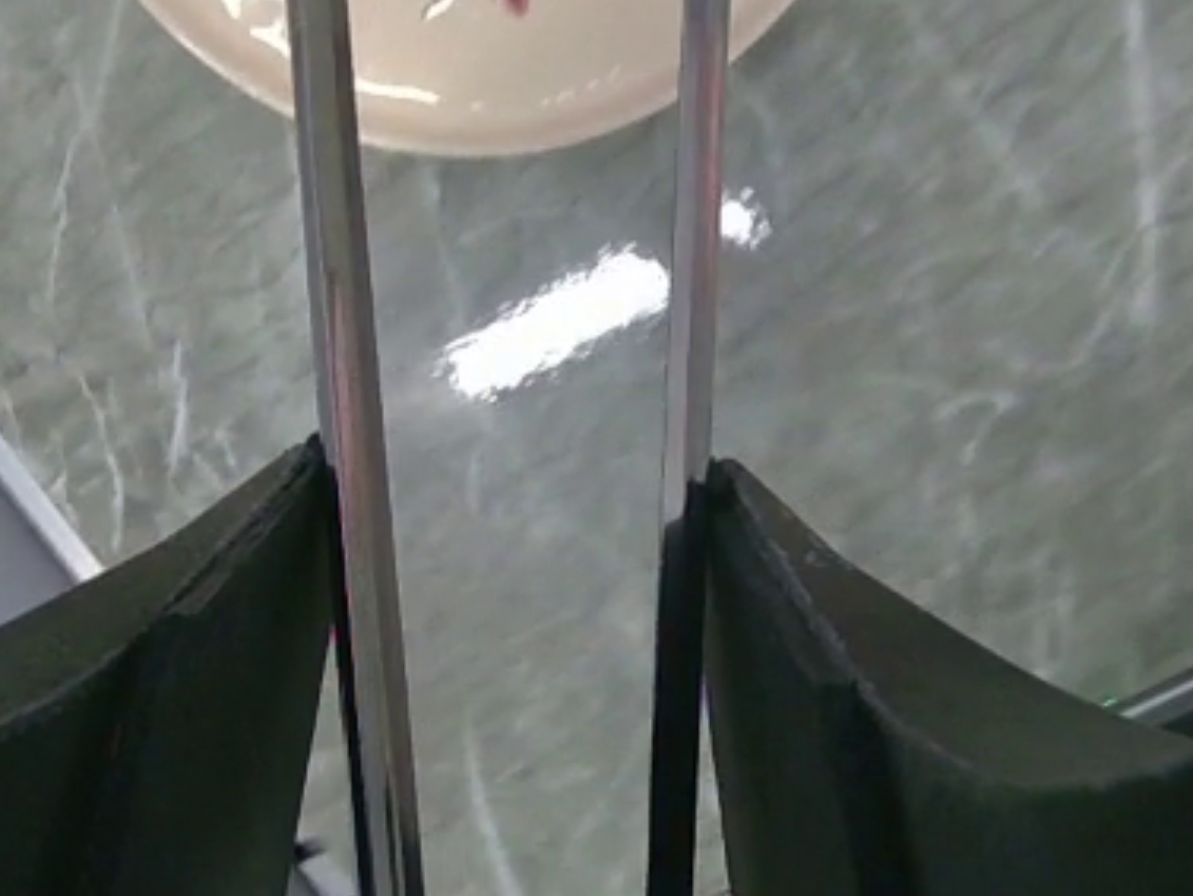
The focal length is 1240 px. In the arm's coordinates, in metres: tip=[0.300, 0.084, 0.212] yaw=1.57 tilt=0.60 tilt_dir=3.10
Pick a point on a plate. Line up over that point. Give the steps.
Plate: at (526, 39)
Going straight down, the gripper lands at: (535, 197)
Offset right in the image ≈ -0.002 m
Offset up in the image ≈ 0.043 m
Image right, in the arm's axes = (cos(yaw), sin(yaw)) = (cos(1.57), sin(1.57)) = (0.001, 1.000)
Image up, in the arm's axes = (-sin(yaw), cos(yaw)) = (-1.000, 0.001)
Move = offset right × image right + offset up × image up = -0.002 × (0.001, 1.000) + 0.043 × (-1.000, 0.001) = (-0.043, -0.002) m
Goal = tip + move = (0.300, 0.084) + (-0.043, -0.002) = (0.257, 0.082) m
Distance to move = √((-0.043)² + (-0.002)²) = 0.043 m
Already lined up (within 0.02 m)? 0.043 ≥ 0.02, so no
